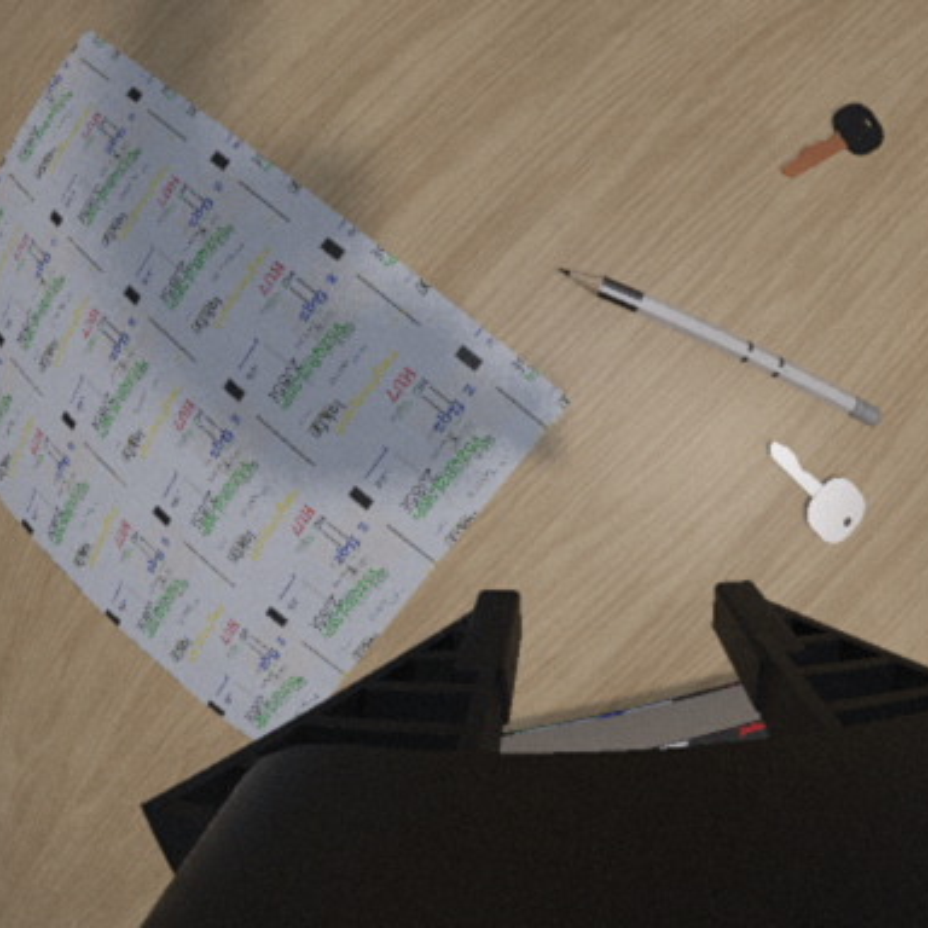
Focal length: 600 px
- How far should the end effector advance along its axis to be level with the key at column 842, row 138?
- 100 mm.
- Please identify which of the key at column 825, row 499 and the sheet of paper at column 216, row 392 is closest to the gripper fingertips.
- The key.
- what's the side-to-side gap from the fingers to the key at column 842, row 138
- 98 mm to the right.
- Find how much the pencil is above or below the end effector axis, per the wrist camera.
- 57 mm up.
